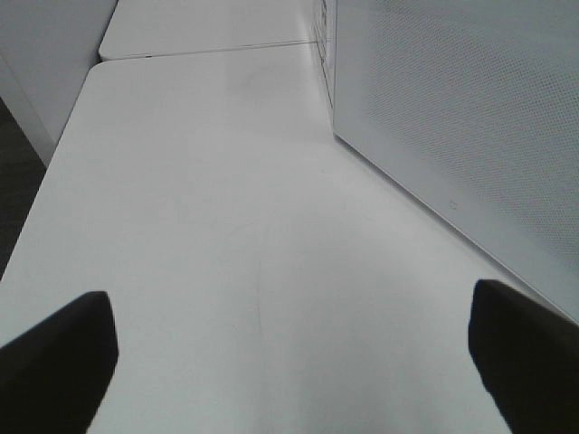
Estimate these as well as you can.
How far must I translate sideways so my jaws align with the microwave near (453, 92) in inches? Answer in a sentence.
For the fingers to line up with the microwave near (453, 92), the hand should shift 5.3 inches right.
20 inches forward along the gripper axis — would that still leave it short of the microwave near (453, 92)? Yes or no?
no
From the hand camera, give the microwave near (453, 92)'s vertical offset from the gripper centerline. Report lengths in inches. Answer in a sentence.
To bring the jaws onto the microwave near (453, 92) vertically in the wrist view, the gripper should travel 0.9 inches up.
